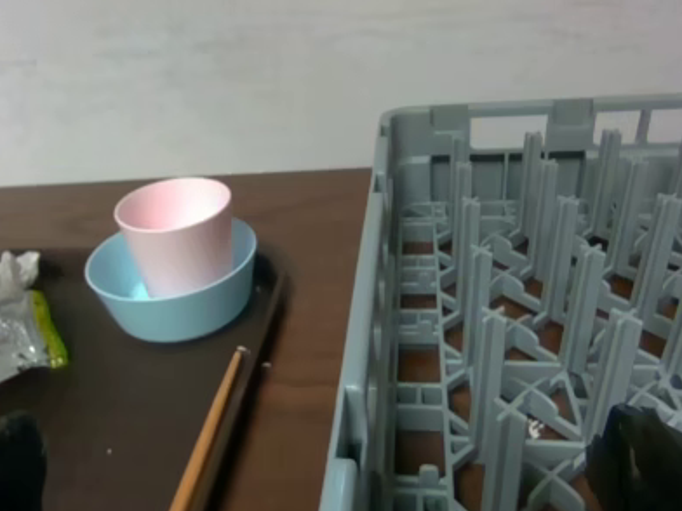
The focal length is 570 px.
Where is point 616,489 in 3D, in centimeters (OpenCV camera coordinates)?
(4.4, 3.8, 9.3)

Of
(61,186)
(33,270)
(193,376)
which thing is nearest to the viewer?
(193,376)

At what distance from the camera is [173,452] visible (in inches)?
11.64

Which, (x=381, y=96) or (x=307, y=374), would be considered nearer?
(x=307, y=374)

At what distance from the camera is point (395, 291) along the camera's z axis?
36.8 cm

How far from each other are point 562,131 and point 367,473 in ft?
1.18

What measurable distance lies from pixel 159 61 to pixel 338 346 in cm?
37.6

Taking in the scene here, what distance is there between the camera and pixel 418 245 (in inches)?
17.46

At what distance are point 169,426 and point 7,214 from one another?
15.74 inches

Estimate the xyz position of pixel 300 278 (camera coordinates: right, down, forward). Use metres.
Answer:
(-0.032, 0.018, 0.437)

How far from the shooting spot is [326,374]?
0.34 metres

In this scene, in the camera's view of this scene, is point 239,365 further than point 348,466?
Yes

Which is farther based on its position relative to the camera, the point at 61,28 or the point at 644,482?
the point at 61,28

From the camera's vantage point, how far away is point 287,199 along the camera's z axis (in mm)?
558

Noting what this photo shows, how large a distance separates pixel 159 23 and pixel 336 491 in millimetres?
521

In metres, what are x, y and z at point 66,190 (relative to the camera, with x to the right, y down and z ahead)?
(-0.313, -0.074, 0.626)

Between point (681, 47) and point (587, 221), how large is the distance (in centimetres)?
22.8

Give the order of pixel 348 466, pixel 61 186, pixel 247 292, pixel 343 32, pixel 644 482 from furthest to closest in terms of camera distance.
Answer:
pixel 61 186 → pixel 343 32 → pixel 247 292 → pixel 348 466 → pixel 644 482

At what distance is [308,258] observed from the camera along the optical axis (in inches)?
18.18

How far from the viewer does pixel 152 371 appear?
353mm

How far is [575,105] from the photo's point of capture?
1.470ft

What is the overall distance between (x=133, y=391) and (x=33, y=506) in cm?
26.3

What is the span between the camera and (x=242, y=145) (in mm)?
609
